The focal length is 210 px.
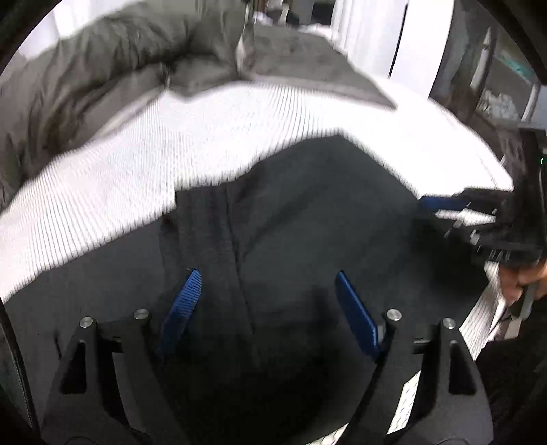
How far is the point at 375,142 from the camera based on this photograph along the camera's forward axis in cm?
38.1

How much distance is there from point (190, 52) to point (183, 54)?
2.5cm

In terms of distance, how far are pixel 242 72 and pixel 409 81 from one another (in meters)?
1.95

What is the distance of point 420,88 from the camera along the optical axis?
136.2cm

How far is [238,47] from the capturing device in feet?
1.56

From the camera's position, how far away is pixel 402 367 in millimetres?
45

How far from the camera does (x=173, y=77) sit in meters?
0.48

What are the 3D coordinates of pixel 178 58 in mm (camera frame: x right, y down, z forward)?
(-286, -510, 461)

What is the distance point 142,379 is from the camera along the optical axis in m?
0.04

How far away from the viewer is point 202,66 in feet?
1.61

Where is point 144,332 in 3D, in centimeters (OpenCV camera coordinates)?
(-4.8, 4.2, 6.1)

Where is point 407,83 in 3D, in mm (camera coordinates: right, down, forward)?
(1369, -1374, 1411)

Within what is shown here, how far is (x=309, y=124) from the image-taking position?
40.0cm

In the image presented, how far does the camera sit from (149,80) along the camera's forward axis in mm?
440
